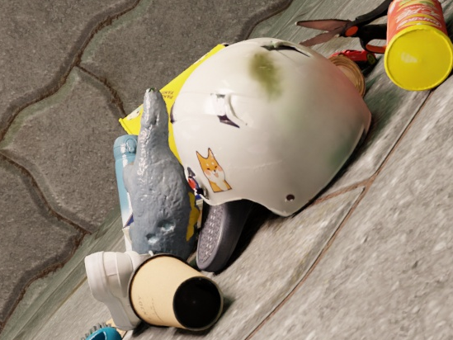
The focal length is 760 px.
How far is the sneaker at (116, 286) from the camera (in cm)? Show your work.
Opposite edges: (120, 251), (120, 330)
True size across the view ~ 11.0 cm
Size in the image = 330 - 251 = 79 px
Distance from the camera = focal length * true size / size in the image = 760 * 11.0 / 79 = 105.8 cm
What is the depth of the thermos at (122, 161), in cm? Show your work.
Opposite edges: (130, 135), (125, 249)
True size across the view ~ 21.1 cm
Size in the image = sqrt((130 - 125)**2 + (249 - 135)**2) = 114 px
Distance from the camera = focal length * true size / size in the image = 760 * 21.1 / 114 = 140.7 cm
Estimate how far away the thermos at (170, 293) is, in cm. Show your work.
Opposite edges: (128, 298), (223, 298)
True size across the view ~ 11.3 cm
Size in the image = 223 - 128 = 95 px
Distance from the camera = focal length * true size / size in the image = 760 * 11.3 / 95 = 90.4 cm
